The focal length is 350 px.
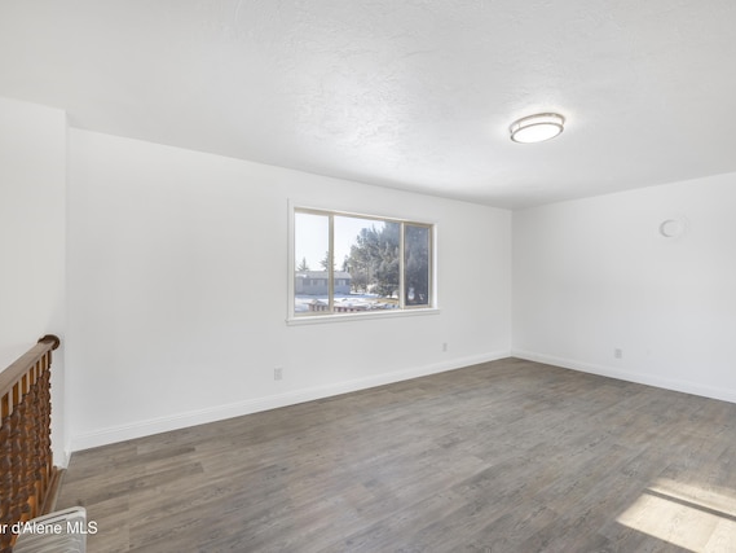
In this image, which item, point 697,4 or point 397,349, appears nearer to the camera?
point 697,4

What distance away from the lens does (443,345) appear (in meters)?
5.01

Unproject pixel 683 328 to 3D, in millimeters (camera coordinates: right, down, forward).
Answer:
(3726, 609, 4061)

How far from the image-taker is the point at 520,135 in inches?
103

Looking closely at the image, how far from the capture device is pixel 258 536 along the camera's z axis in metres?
1.85

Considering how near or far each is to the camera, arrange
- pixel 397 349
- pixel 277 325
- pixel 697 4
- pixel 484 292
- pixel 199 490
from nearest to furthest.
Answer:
pixel 697 4 < pixel 199 490 < pixel 277 325 < pixel 397 349 < pixel 484 292

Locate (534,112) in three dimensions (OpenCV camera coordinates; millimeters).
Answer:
(1144, -1123, 2383)

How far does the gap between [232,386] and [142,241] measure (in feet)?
4.97

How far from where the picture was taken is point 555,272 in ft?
17.4

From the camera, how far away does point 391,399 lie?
3861 millimetres

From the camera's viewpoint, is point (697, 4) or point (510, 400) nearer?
point (697, 4)

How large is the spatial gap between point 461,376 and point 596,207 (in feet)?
9.85

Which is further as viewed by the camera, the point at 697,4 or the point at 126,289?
the point at 126,289

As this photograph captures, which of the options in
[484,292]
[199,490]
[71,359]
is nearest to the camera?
[199,490]

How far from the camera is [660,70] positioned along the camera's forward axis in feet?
6.21

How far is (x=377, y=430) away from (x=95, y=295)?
2543 mm

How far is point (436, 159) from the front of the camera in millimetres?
3378

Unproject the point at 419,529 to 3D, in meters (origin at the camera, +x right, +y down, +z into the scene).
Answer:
(0.28, 1.36, 1.89)

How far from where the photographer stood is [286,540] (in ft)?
5.98

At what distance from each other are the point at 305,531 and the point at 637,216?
5.03m

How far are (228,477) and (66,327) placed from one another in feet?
5.22

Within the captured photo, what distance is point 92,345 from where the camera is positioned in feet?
9.32

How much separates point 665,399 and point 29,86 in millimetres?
6094
